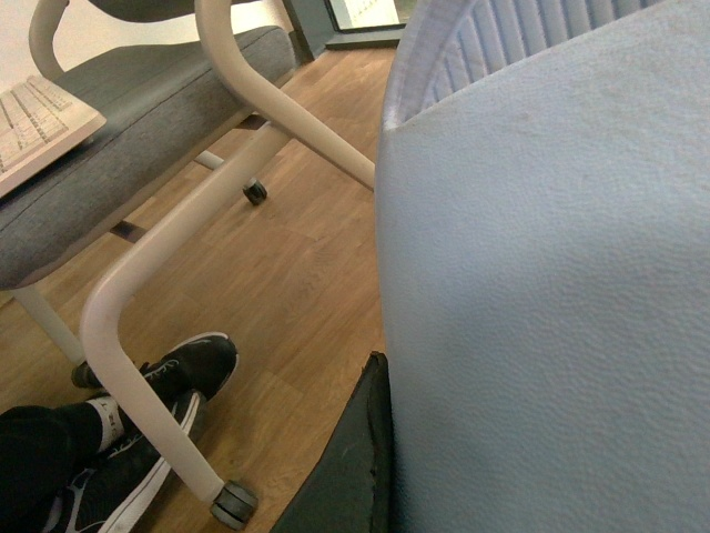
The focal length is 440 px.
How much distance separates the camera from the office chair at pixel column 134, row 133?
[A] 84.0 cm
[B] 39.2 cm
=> B
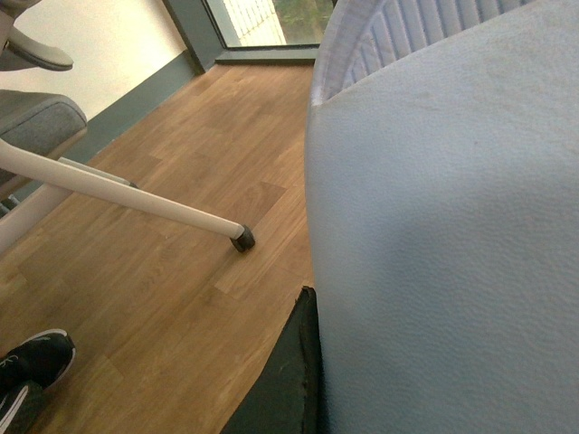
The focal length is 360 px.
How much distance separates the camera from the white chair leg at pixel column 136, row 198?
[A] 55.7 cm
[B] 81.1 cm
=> A
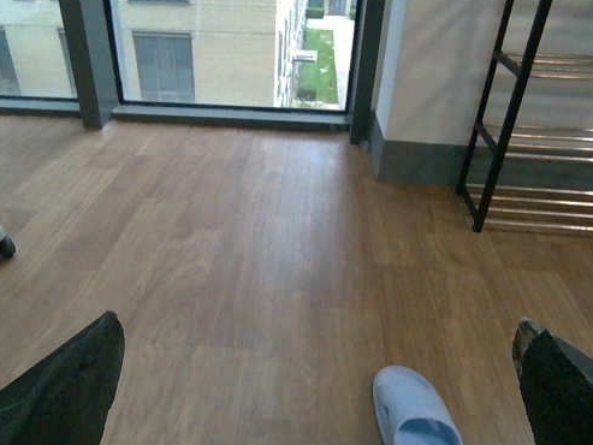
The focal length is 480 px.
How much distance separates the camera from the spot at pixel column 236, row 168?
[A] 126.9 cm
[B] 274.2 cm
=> A
